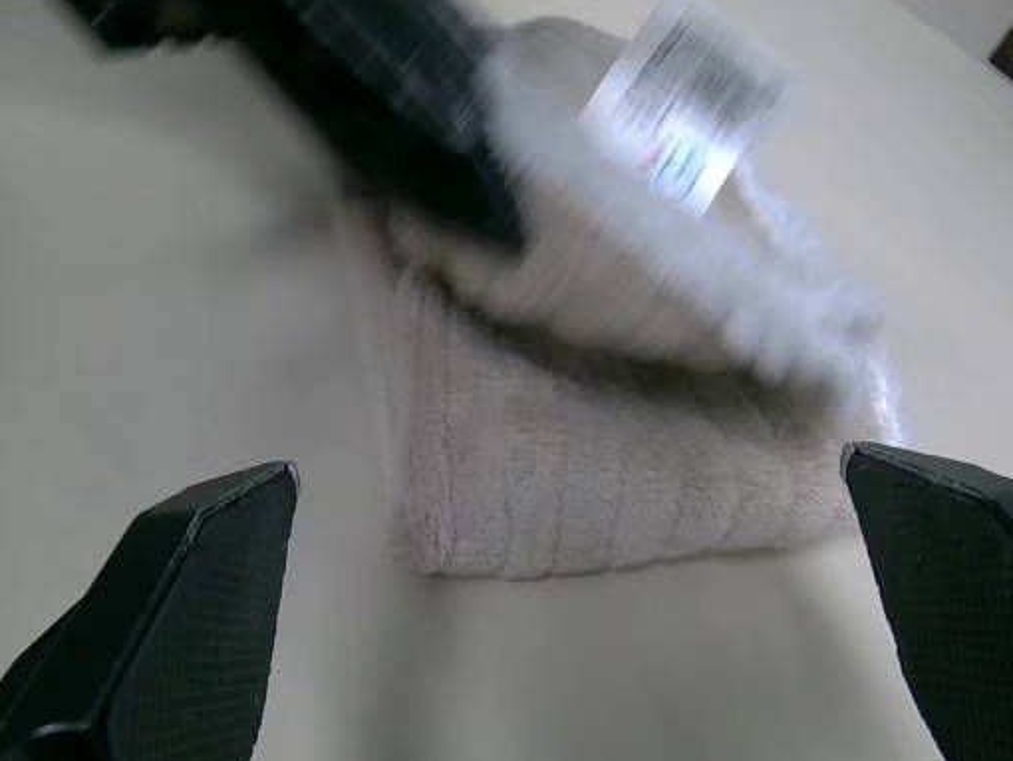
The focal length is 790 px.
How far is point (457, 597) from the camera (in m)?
0.154
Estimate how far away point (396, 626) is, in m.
0.149
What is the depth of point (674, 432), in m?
0.175
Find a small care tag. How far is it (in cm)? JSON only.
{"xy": [688, 96], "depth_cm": 17.5}
